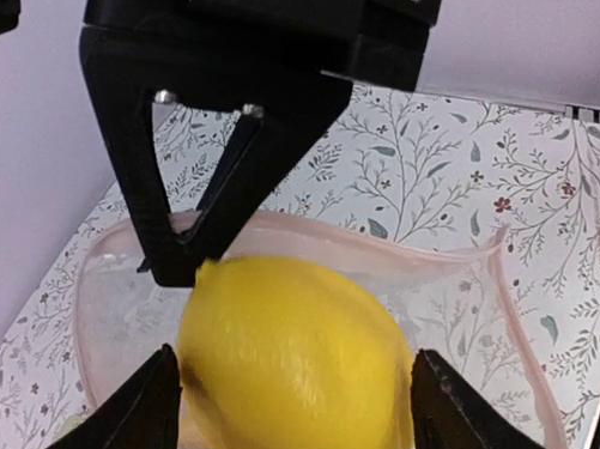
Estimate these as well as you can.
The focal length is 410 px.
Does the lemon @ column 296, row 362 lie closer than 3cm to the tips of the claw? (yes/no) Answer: yes
